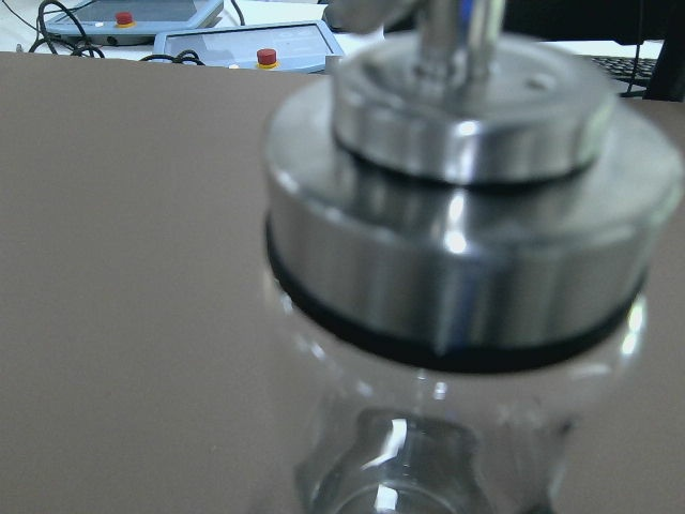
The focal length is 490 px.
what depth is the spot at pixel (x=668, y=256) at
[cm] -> 29.9
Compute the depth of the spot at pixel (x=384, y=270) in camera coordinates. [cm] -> 12.2
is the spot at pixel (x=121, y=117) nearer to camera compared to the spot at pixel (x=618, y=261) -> no
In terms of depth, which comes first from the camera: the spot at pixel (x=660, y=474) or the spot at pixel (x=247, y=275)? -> spot at pixel (x=660, y=474)
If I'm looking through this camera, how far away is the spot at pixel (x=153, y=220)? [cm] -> 32.4
